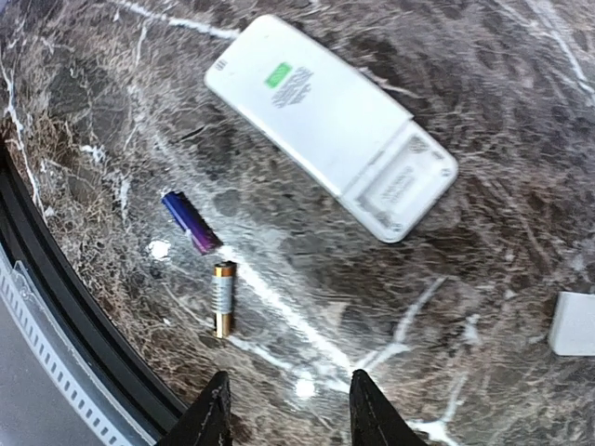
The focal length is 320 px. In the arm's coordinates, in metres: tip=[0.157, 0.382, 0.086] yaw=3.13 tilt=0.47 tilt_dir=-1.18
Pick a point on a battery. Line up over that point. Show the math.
Battery: at (224, 274)
Where the gripper would land: (318, 317)
Gap right in the picture: about -0.051 m
Gap up in the picture: about 0.023 m
Picture right, in the arm's axes = (cos(yaw), sin(yaw)) = (cos(3.13), sin(3.13)) = (-1.000, 0.012)
Picture up, in the arm's axes = (-sin(yaw), cos(yaw)) = (-0.012, -1.000)
Move = gap right * picture right + gap up * picture up = -0.051 * (-1.000, 0.012) + 0.023 * (-0.012, -1.000) = (0.051, -0.024) m
Target = tip + move = (0.157, 0.382) + (0.051, -0.024) = (0.208, 0.358) m
Distance to move = sqrt(0.051^2 + (-0.024)^2) = 0.056 m
Lined up to begin with (within 0.02 m)? 0.056 >= 0.02, so no
